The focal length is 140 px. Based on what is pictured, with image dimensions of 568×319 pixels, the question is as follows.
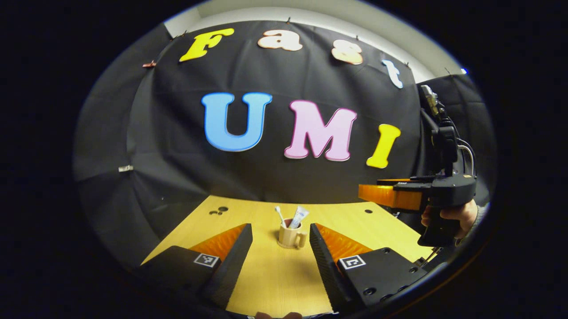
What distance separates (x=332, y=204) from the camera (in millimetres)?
827

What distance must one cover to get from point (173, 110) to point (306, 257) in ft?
3.176

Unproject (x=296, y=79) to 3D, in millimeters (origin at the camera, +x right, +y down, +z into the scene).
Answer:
(65, -459, 583)

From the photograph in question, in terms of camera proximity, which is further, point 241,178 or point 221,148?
point 241,178

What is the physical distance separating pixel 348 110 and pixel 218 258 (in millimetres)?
790

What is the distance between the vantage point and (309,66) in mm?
566

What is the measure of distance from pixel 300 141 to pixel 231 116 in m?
0.359

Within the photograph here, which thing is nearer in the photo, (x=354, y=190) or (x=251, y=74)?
(x=251, y=74)

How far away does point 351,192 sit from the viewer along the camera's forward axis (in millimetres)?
784

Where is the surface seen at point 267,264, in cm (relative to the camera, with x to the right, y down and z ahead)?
(-5.1, 36.9, 34.0)

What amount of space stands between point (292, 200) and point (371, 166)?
52.9 centimetres

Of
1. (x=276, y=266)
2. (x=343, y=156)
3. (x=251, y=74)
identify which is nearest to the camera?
(x=276, y=266)

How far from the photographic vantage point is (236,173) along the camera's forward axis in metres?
0.725

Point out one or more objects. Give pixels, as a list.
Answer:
- desktop (275,279)

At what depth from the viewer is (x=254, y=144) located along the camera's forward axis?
66.1 cm

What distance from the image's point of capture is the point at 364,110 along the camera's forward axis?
0.645 meters

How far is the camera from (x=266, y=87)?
58.1cm

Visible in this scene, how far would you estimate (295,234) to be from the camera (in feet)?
1.467
